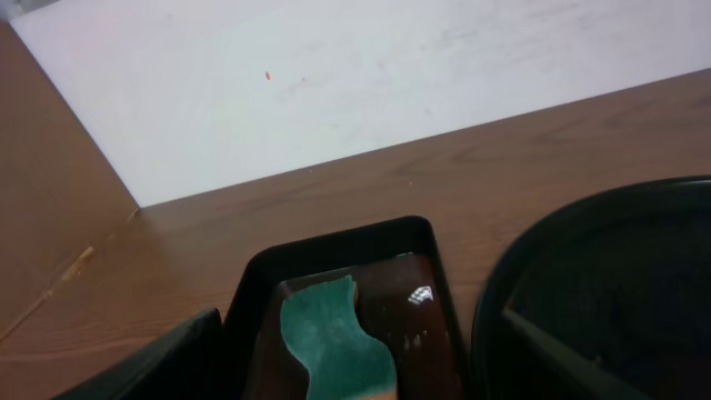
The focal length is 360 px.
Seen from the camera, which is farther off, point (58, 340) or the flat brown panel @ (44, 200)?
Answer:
flat brown panel @ (44, 200)
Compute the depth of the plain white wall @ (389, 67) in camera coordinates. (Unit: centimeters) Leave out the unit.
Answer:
54.2
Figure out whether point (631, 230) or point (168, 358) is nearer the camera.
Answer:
point (168, 358)
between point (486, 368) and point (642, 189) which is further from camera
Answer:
point (642, 189)
